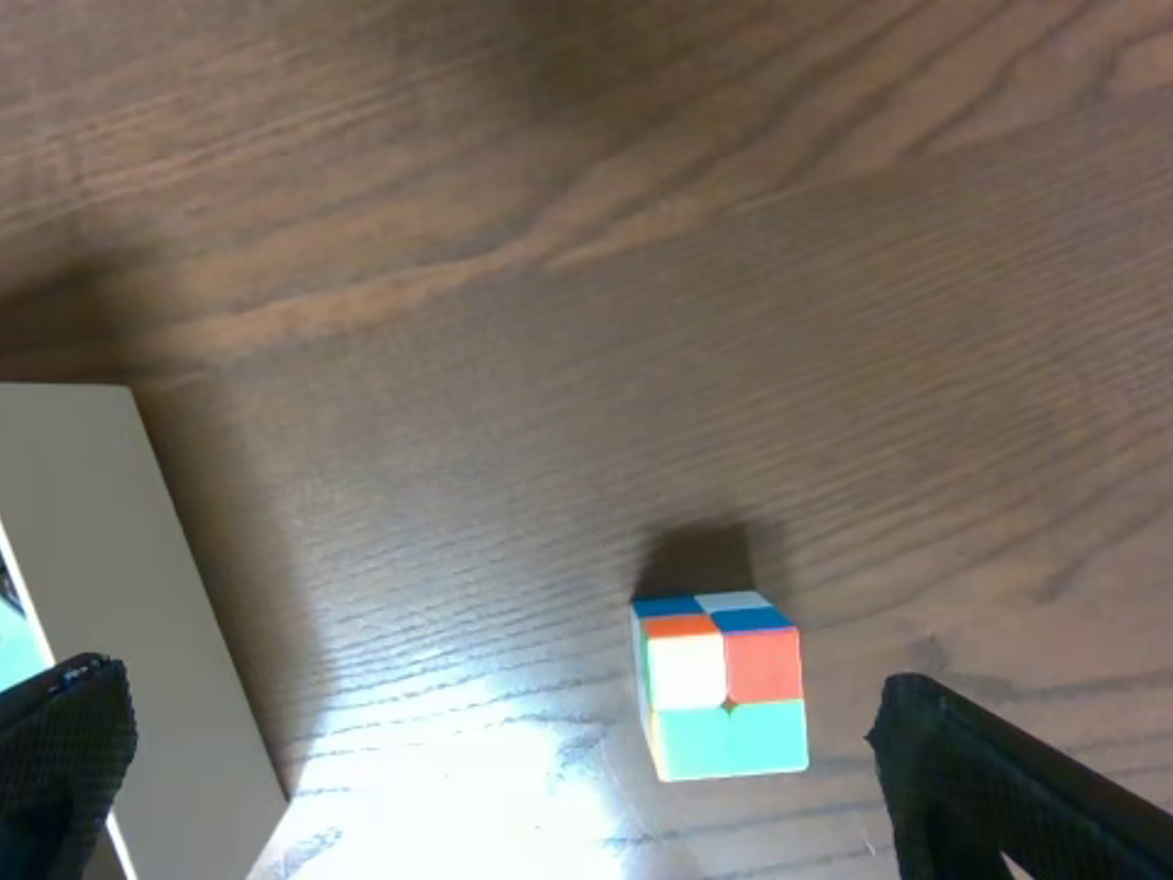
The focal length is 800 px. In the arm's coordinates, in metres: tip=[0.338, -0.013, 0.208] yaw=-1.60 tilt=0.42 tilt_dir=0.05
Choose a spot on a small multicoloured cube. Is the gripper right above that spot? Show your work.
Small multicoloured cube: at (717, 646)
Going straight down, the gripper lands at: (519, 521)
Error right in the picture ≈ 0.066 m
Error up in the picture ≈ -0.035 m
Picture right, in the arm's axes = (cos(yaw), sin(yaw)) = (cos(-1.60), sin(-1.60)) = (-0.029, -1.000)
Picture up, in the arm's axes = (-sin(yaw), cos(yaw)) = (1.000, -0.029)
Move = error right × picture right + error up × picture up = 0.066 × (-0.029, -1.000) + (-0.035) × (1.000, -0.029) = (-0.037, -0.065) m
Goal = tip + move = (0.338, -0.013) + (-0.037, -0.065) = (0.301, -0.078) m
Distance to move = √((-0.037)² + (-0.065)²) = 0.075 m
Lined up (within 0.02 m)? 0.075 ≥ 0.02, so no
